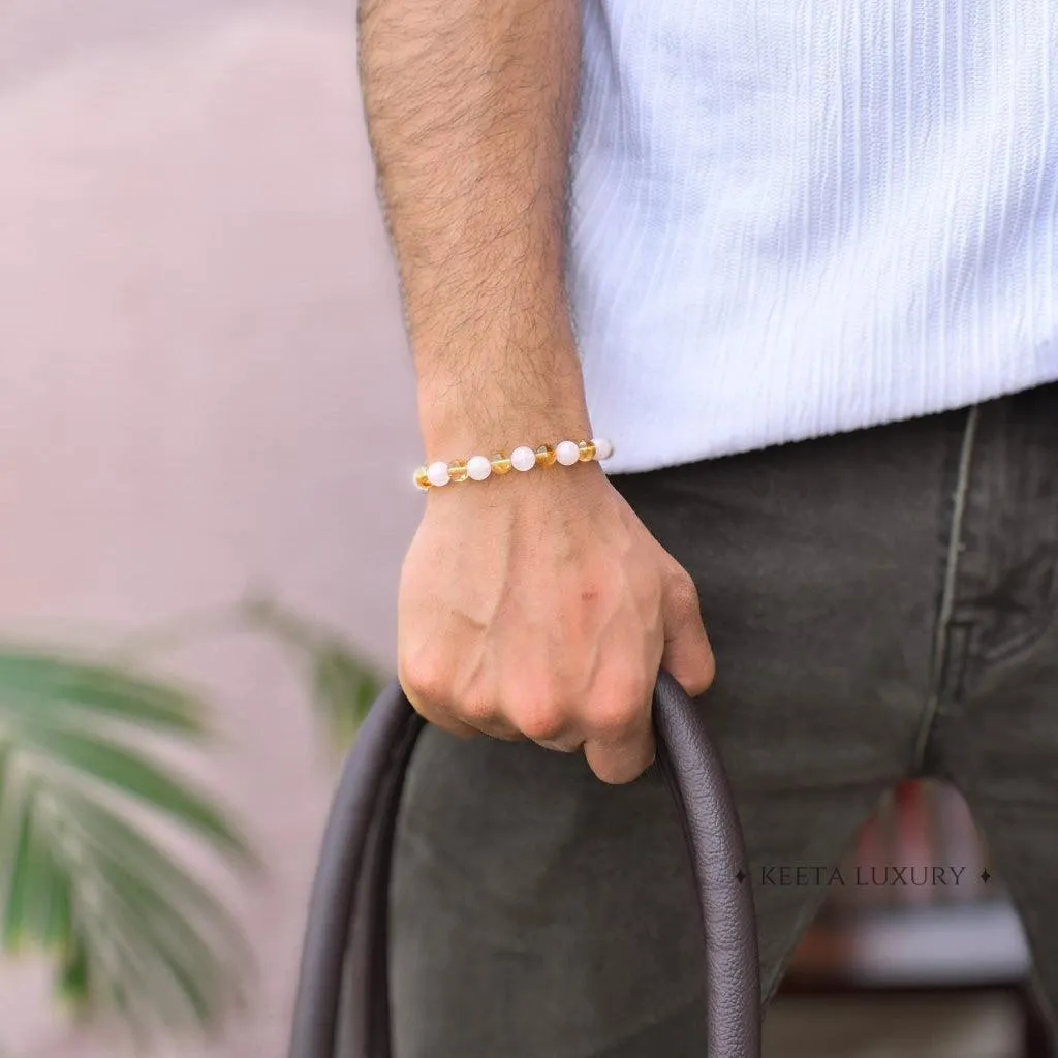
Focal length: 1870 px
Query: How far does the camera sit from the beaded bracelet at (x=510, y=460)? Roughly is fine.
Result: 65 cm.
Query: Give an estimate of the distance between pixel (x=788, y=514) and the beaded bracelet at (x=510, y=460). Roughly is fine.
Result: 13 cm.
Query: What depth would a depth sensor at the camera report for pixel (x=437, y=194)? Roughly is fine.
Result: 68 cm.
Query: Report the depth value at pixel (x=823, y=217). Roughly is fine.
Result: 68 cm.
